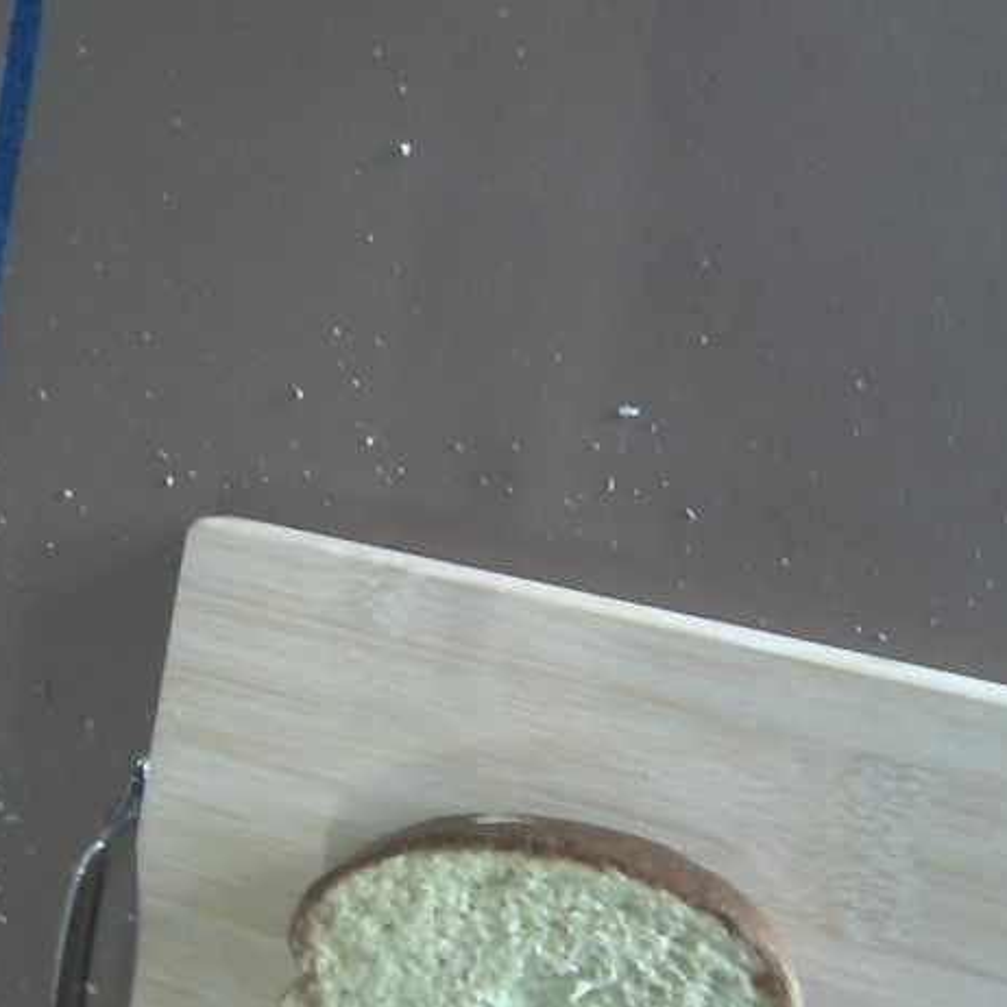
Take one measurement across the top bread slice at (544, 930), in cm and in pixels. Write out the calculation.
Actual size ≈ 9.6 cm
Opposite edges: (290, 930), (770, 930)
Size in pixels = 770 − 290 = 480 px
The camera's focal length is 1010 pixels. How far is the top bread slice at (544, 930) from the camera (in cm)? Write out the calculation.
Depth = focal length × actual size / size in pixels = 1010 × 9.6 / 480 = 20.2 cm
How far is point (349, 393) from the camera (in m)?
0.240
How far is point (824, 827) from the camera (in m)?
0.203
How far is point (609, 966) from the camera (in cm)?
19.3
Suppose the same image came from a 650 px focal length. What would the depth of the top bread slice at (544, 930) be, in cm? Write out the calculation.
Depth = focal length × actual size / size in pixels = 650 × 9.6 / 480 = 13.0 cm
